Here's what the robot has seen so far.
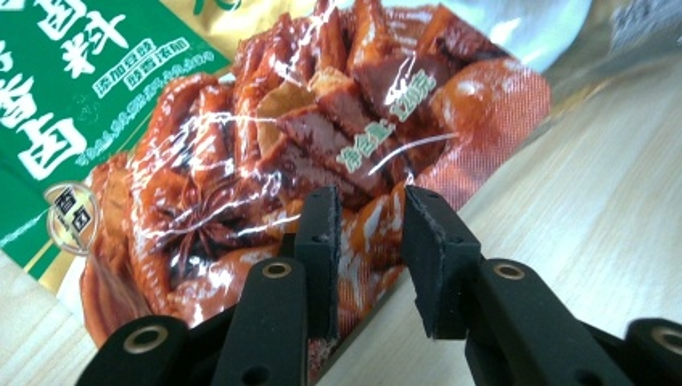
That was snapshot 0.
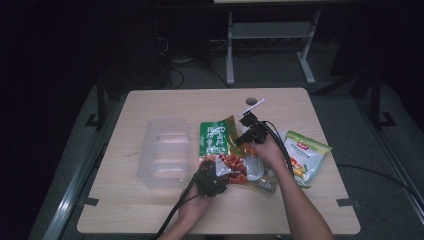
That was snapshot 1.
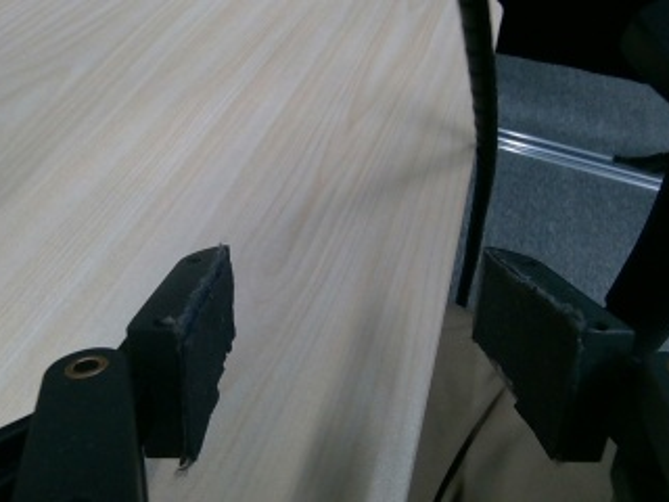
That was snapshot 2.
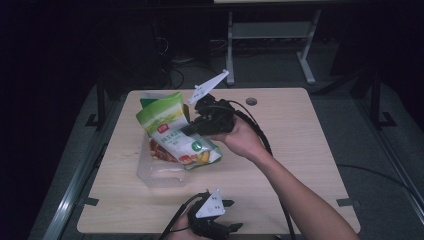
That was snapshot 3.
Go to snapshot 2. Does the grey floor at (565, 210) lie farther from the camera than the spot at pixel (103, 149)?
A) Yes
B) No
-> A
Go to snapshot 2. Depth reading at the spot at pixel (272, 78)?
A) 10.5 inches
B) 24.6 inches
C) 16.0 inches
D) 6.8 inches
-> A
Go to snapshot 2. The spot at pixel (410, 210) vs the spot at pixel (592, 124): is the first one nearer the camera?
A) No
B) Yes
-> B
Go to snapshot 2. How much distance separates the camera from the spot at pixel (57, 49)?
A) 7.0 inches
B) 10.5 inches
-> B
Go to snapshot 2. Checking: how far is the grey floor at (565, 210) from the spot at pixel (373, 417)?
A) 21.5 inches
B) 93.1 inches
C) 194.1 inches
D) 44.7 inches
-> D
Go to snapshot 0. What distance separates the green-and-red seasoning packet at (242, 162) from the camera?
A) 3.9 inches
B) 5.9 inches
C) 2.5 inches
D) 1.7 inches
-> A
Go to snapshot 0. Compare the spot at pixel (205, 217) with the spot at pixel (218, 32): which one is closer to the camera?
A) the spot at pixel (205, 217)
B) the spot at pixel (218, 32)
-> A
